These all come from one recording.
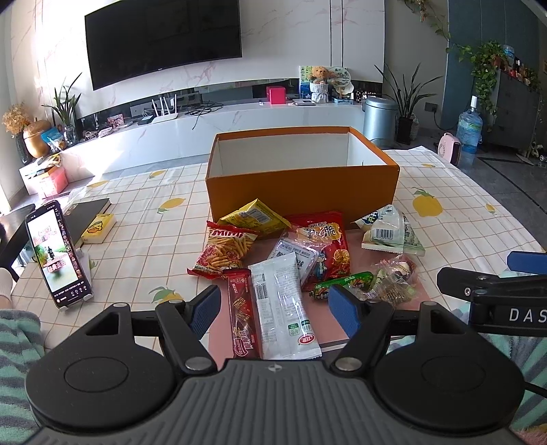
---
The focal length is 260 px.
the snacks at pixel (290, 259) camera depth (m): 0.313
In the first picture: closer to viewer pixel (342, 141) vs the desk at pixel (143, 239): desk at pixel (143, 239)
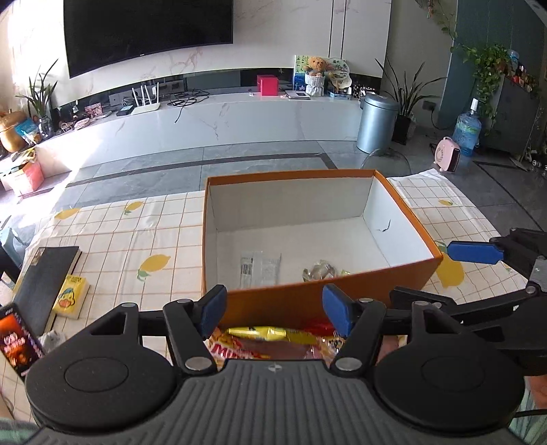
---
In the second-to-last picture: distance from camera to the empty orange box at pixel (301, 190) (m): 0.351
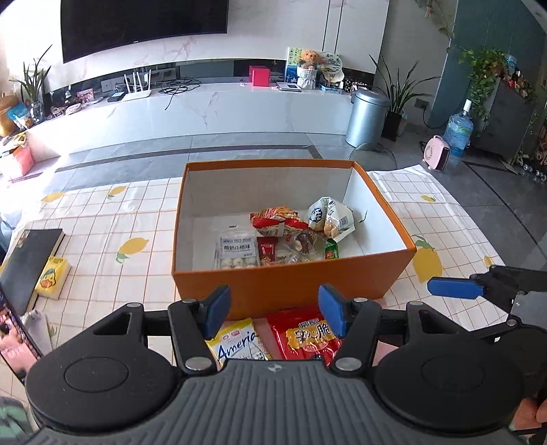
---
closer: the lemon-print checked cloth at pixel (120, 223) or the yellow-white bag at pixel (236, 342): yellow-white bag
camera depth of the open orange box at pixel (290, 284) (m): 0.272
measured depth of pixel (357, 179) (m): 0.420
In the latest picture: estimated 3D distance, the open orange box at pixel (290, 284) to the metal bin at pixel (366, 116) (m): 1.534
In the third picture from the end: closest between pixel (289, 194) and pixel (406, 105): pixel (289, 194)
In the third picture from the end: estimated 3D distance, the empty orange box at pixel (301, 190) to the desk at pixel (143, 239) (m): 0.283
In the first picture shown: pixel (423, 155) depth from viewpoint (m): 0.675
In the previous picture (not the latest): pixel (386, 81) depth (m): 1.661
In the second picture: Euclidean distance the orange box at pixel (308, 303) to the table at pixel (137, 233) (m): 0.351
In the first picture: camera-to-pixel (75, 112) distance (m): 1.511
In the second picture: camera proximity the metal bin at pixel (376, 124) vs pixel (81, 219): pixel (81, 219)
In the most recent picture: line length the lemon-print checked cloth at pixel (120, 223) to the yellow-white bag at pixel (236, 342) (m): 0.316
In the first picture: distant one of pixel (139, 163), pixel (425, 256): pixel (139, 163)
